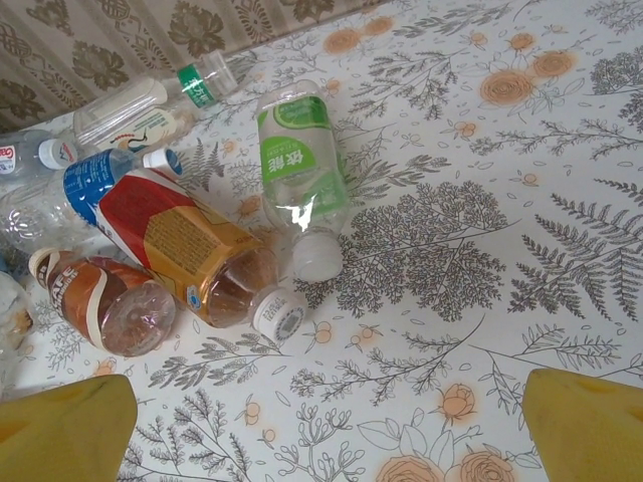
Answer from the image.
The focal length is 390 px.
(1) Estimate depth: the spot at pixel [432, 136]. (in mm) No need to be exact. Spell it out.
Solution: three hundred nineteen millimetres
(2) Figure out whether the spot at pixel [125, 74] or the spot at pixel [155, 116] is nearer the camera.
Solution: the spot at pixel [155, 116]
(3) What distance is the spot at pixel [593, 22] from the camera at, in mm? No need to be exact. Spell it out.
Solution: three hundred twenty-six millimetres
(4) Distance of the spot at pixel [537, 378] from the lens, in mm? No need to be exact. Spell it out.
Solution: eighty-nine millimetres
